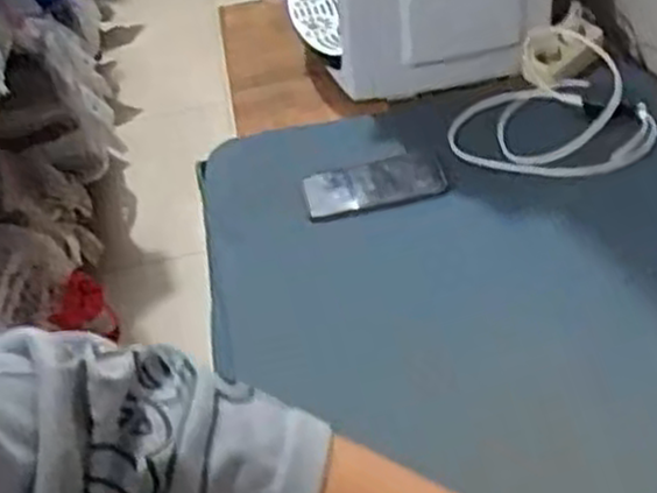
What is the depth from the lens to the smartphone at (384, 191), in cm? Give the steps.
Edge pixels: (305, 203), (442, 169)
Physical size parallel to the image plane ≈ 16.9 cm
Size in pixels = sqrt((442 - 305)^2 + (203 - 169)^2) = 141 px
Focal length ≈ 910 px
Depth = focal length * physical size / size in pixels = 910 * 16.9 / 141 = 109.1 cm
